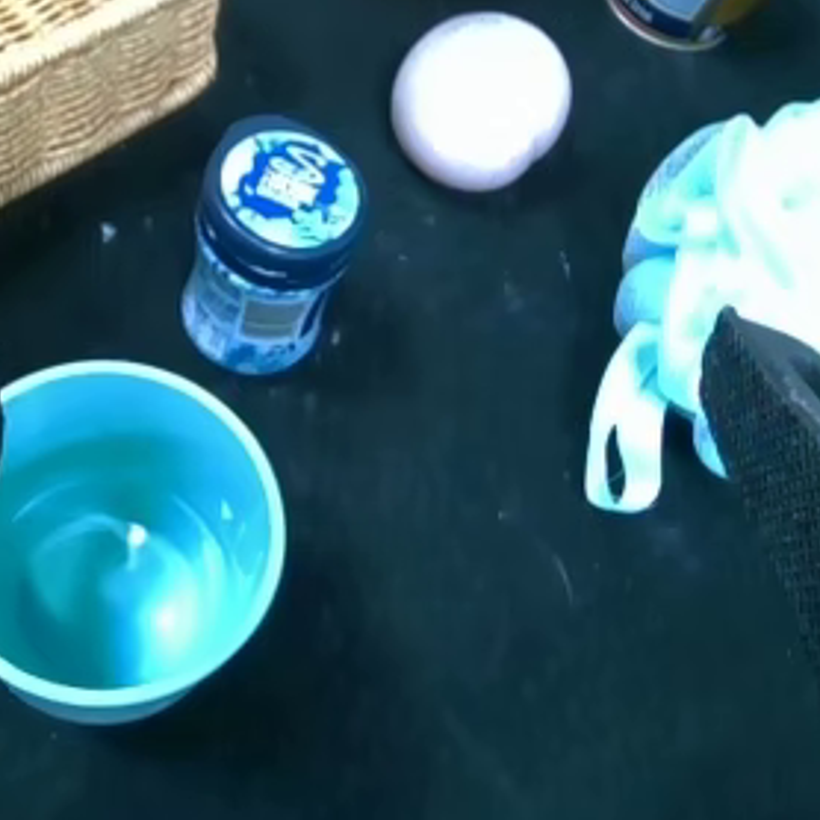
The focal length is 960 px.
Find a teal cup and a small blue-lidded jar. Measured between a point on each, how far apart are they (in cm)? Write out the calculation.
Teal cup: at (131, 547), depth ≈ 29.6 cm
Small blue-lidded jar: at (281, 190), depth ≈ 27.2 cm
Gap in the image plane ≈ 11.5 cm
Depth gap = 29.6 − 27.2 = 2.4 cm
Straight-line distance = √(gap in the image plane² + depth gap²) = √(11.5² + 2.4²) = 11.7 cm
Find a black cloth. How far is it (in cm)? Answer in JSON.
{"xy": [511, 730], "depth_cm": 29.8}
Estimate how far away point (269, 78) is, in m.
0.39
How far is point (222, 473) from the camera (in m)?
0.24
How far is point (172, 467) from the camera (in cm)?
26.5
